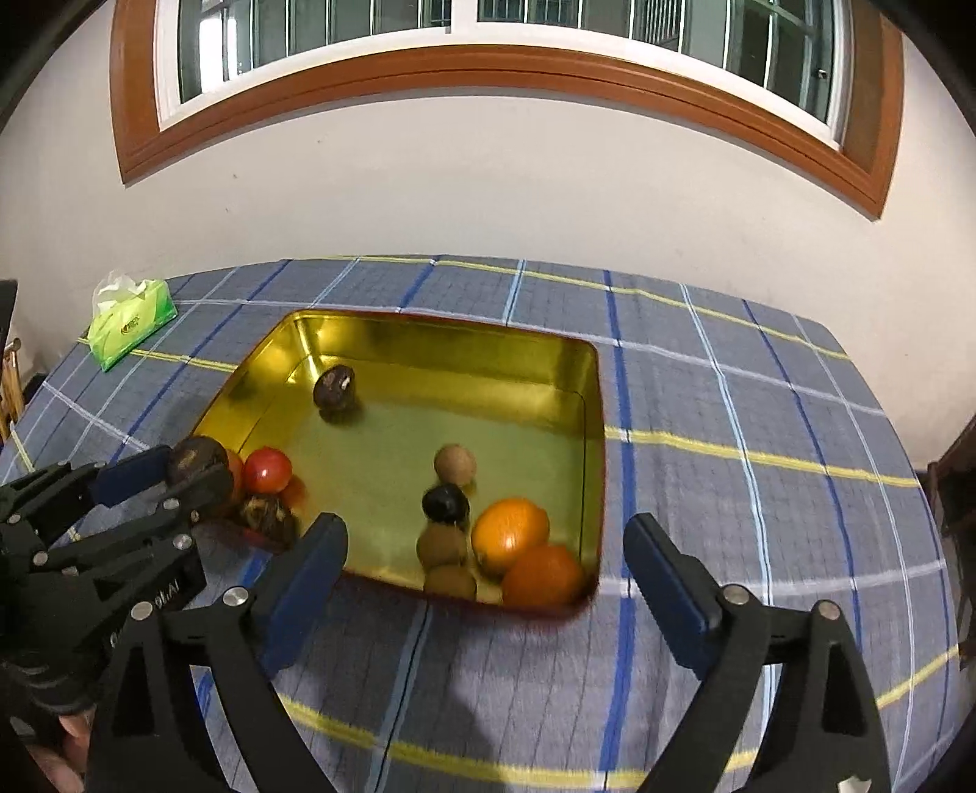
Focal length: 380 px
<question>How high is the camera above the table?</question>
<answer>19.3 cm</answer>
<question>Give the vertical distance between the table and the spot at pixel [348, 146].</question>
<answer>13.7 cm</answer>
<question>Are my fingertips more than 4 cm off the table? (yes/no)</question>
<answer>Yes</answer>
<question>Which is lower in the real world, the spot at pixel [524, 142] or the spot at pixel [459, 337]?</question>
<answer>The spot at pixel [459, 337]</answer>
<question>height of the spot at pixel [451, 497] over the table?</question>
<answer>2.4 cm</answer>
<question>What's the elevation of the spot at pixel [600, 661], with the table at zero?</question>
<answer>0.0 cm</answer>
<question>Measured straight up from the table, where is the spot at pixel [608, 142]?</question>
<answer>15.4 cm</answer>
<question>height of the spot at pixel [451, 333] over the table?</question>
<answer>3.9 cm</answer>
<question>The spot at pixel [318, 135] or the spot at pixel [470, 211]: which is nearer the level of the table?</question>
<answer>The spot at pixel [470, 211]</answer>
